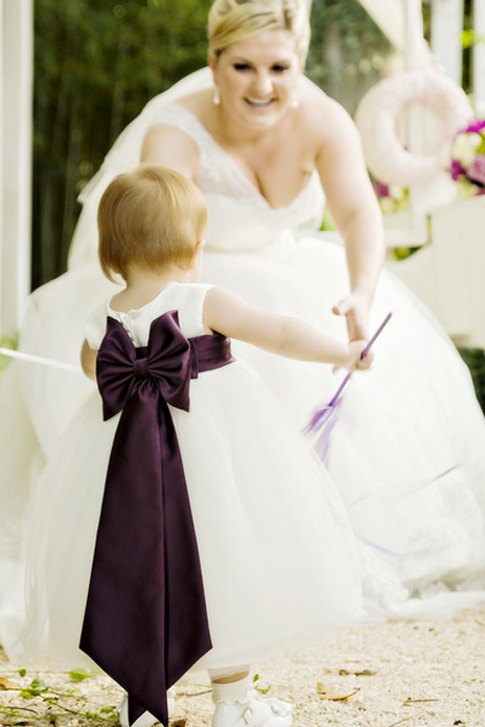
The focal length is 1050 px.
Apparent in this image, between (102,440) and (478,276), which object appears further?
(478,276)

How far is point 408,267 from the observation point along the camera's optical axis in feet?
15.2

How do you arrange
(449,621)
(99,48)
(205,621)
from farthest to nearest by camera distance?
(99,48) > (449,621) > (205,621)

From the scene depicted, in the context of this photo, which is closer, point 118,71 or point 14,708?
point 14,708

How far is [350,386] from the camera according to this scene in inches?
118

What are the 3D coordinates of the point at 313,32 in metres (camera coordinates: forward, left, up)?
(5.59, -0.38, 1.77)

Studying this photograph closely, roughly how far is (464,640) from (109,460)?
116 cm

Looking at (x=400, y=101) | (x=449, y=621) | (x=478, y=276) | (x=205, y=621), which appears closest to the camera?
(x=205, y=621)

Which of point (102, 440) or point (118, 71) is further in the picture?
point (118, 71)

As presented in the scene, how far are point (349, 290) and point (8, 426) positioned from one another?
1.12m

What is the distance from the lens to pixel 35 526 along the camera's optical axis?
6.61 ft

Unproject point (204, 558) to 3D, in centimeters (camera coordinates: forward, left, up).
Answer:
(186, 7, -34)

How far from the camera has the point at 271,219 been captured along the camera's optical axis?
318cm

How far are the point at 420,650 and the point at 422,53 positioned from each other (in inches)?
129

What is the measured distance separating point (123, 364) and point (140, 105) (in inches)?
359

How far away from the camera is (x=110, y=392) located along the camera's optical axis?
1.92 meters

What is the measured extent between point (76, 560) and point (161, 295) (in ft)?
1.66

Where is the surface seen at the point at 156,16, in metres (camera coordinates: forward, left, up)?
(9.99, 0.83, 3.32)

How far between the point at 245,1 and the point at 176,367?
1330 millimetres

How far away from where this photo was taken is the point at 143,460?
1.86m

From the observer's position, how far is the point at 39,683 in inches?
89.3

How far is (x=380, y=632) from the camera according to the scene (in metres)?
2.70

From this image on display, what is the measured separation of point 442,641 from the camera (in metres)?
2.59
